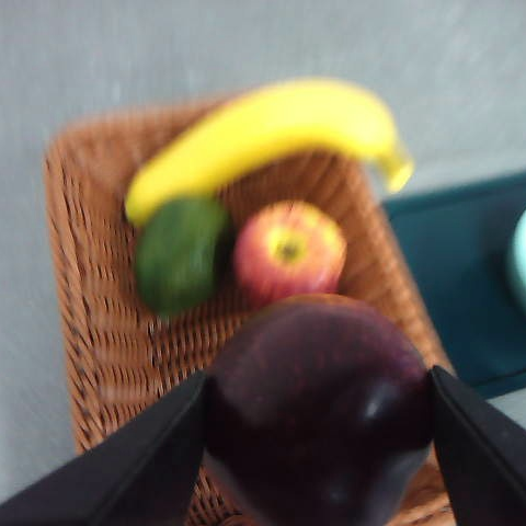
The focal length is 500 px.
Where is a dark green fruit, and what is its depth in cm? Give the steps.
Position in the image: (181, 251)
Edge pixels: (165, 316), (189, 196)
Span in the image = sqrt((189 - 165)^2 + (316 - 196)^2) = 122 px
Actual span: about 7.7 cm
Distance = focal length * actual span / span in the image = 500 * 7.7 / 122 = 31.6 cm
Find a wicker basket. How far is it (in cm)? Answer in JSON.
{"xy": [88, 297], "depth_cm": 29.0}
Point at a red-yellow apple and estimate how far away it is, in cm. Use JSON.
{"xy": [288, 249], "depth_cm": 29.6}
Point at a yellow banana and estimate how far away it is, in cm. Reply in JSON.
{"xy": [263, 130], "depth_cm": 32.1}
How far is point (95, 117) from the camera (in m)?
0.411
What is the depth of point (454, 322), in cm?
36.5
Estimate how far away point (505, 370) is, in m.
0.353
